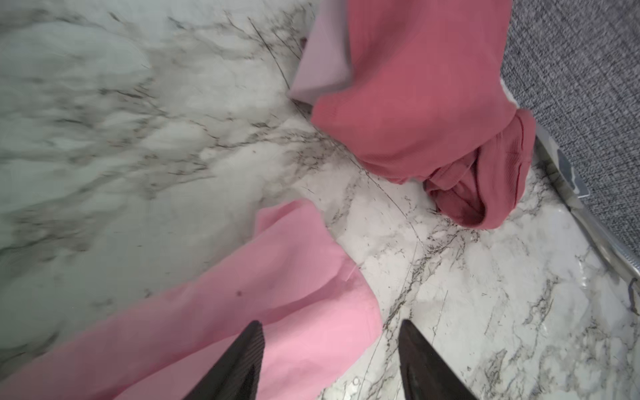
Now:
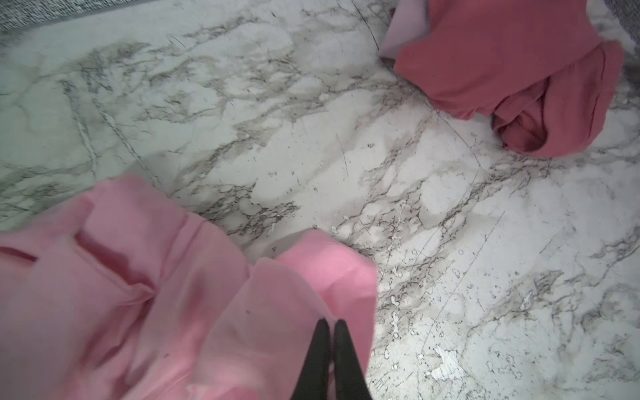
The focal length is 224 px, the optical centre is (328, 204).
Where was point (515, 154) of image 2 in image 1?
[448, 218]
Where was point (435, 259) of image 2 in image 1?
[382, 383]
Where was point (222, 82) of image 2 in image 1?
out of view
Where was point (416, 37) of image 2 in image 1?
[335, 82]
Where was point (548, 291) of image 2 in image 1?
[498, 380]
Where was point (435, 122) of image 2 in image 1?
[365, 185]
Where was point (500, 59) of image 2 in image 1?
[436, 124]
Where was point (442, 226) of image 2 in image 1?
[386, 329]
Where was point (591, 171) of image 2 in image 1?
[509, 228]
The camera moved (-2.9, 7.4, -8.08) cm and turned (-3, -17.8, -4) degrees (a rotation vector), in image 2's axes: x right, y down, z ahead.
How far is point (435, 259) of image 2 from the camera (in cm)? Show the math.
Same point in image 1: (382, 383)
Lens distortion: small, but non-square pixels can throw off triangulation
Estimated depth ≈ 24.8 cm
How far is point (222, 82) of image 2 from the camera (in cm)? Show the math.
Same point in image 1: out of view, so can't triangulate
Estimated depth ≈ 27.9 cm
